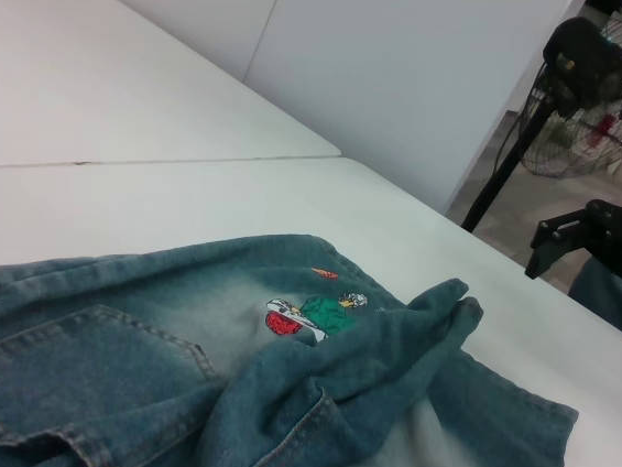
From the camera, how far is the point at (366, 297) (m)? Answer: Roughly 0.545 m.
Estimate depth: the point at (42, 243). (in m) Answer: Roughly 0.427 m.
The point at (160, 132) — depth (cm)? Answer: Roughly 68.8 cm.
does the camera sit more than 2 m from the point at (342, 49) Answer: Nope.
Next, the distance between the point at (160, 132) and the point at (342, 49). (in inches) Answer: Roughly 14.4 in.
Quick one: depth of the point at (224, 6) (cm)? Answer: Roughly 104.1 cm.
